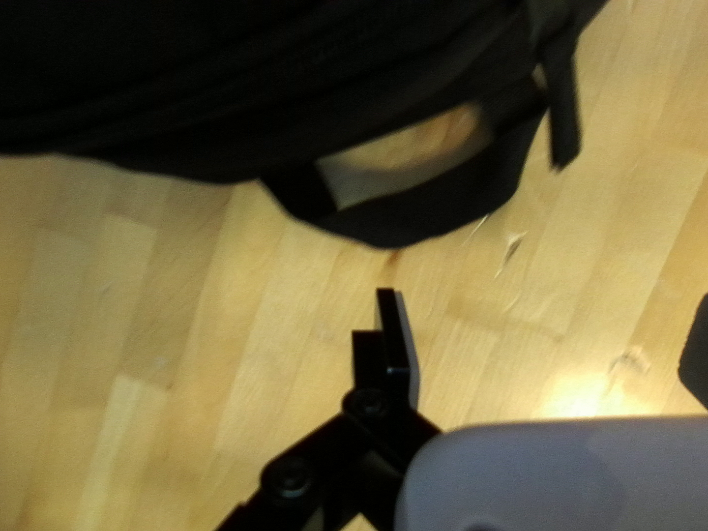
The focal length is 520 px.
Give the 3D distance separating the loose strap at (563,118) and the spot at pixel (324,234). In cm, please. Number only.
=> 11.6
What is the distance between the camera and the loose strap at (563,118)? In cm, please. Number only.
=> 22.7
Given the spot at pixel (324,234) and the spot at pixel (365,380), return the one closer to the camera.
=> spot at pixel (365,380)
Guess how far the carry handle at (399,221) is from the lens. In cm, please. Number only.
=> 23.4
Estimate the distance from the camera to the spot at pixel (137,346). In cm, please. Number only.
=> 25.0
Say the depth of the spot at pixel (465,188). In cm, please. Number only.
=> 23.1
